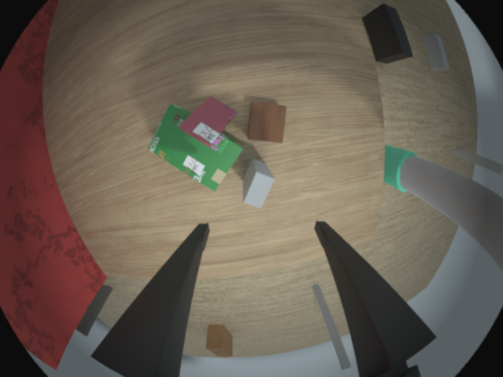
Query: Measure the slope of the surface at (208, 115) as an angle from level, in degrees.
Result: 46
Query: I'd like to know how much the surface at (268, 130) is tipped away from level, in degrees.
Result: 0
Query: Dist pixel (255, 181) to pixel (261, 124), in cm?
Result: 7.4
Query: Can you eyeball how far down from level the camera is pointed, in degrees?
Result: 69
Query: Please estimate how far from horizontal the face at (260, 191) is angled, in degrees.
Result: 0
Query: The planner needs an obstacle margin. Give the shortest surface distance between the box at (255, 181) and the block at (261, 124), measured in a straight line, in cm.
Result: 3.0
